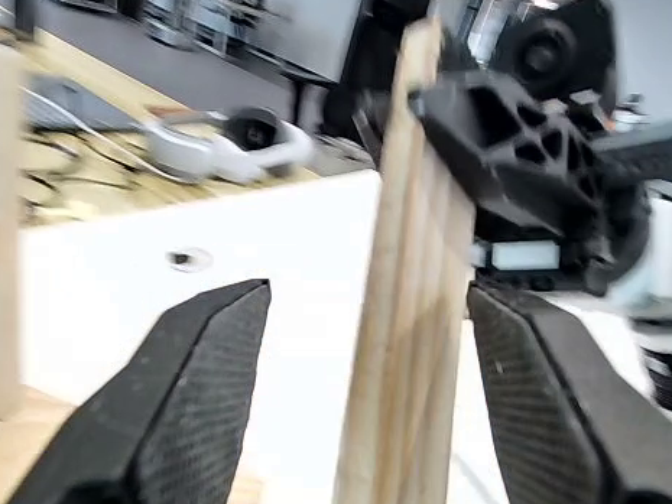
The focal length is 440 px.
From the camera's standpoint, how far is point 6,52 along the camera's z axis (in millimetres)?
247

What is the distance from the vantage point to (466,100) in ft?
0.388

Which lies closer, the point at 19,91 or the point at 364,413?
the point at 364,413

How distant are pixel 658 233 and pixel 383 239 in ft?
0.604

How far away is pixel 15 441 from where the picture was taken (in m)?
0.270

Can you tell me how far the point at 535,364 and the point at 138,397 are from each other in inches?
2.18

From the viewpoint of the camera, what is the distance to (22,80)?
0.256m

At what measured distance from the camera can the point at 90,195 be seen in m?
0.630

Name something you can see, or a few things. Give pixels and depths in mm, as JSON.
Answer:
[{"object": "slanted wooden leg", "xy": [396, 399], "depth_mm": 95}]

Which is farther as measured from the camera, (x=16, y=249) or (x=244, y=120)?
(x=244, y=120)

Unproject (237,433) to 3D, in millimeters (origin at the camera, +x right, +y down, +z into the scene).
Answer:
(-18, 34, 82)

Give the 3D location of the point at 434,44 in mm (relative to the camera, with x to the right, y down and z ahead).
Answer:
(27, -57, 124)

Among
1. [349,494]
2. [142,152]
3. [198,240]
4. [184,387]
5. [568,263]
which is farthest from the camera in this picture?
[142,152]

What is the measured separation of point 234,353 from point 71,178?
0.686m

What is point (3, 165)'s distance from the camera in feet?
0.822

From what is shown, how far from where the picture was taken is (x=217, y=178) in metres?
0.794

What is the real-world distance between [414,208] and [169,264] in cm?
46.4

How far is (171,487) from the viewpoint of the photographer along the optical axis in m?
0.058
